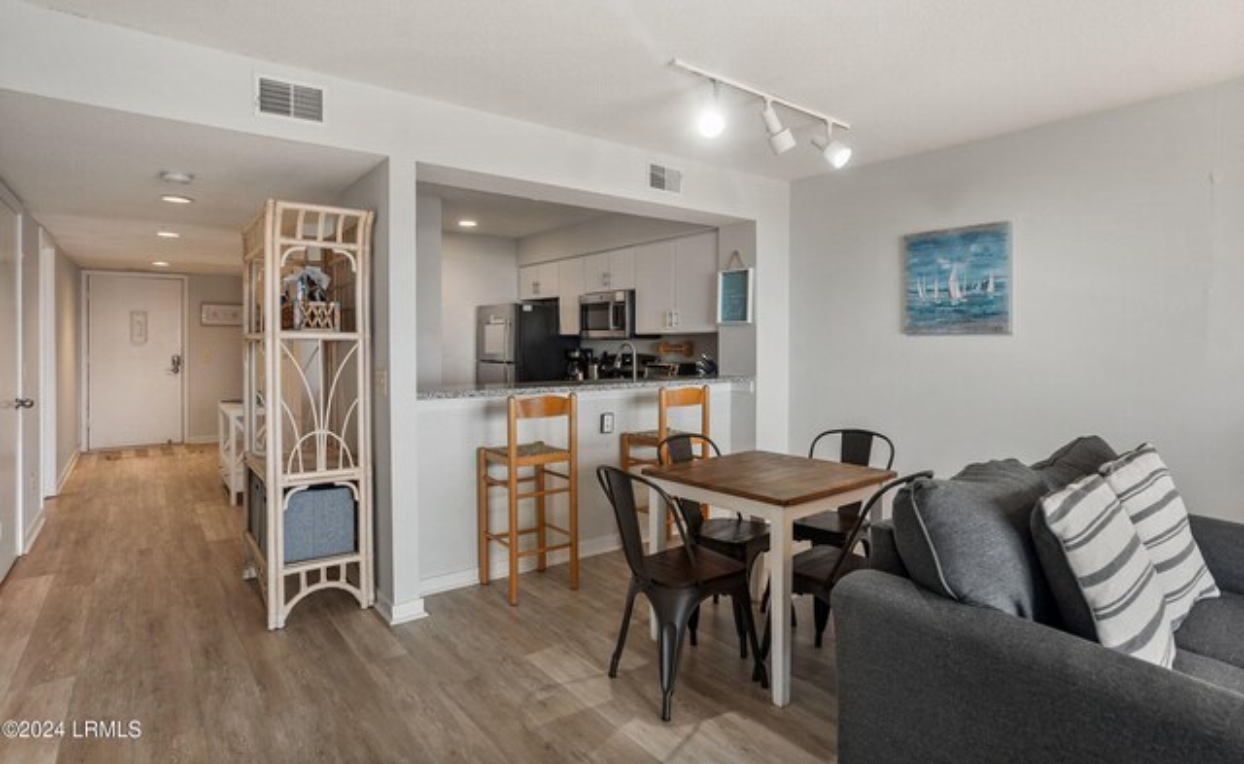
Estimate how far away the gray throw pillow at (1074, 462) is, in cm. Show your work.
Edge pixels: (1043, 481), (1107, 441)
Actual span ≈ 26.2 cm
Span in the image = √((1107 - 1043)² + (481 - 441)²) = 75 px
Focal length ≈ 690 px
Depth = focal length · actual span / span in the image = 690 · 26.2 / 75 = 241.0 cm
